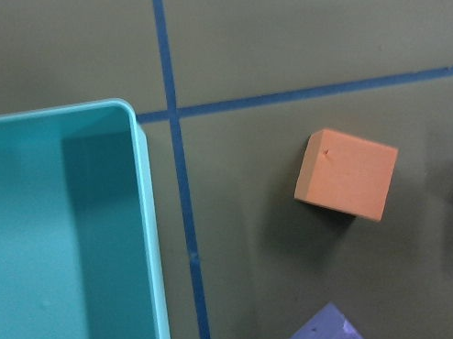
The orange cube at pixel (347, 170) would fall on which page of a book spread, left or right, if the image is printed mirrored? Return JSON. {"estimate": "left"}
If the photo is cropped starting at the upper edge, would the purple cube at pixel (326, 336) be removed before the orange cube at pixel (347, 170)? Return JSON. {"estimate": "no"}
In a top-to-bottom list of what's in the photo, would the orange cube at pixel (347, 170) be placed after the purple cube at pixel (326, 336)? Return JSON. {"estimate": "no"}
